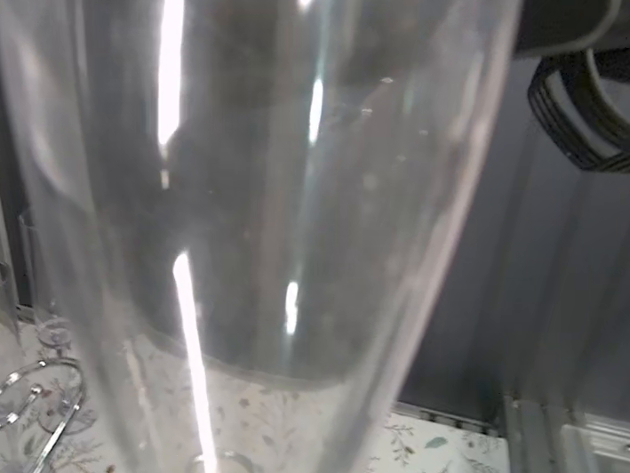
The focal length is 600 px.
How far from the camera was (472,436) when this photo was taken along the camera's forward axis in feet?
2.333

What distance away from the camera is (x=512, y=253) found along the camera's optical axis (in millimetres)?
694

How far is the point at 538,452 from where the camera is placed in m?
0.709

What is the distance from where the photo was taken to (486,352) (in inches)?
29.78

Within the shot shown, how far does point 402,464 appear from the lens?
662mm

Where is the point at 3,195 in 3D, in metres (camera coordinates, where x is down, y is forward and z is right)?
(-0.056, 0.794, -0.447)

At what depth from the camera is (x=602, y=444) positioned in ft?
2.427

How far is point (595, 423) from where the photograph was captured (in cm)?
76.4

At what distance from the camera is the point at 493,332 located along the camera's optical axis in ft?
2.436

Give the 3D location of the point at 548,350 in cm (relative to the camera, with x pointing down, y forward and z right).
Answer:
(12.3, 74.3, 26.2)

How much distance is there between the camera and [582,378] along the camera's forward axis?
754 millimetres
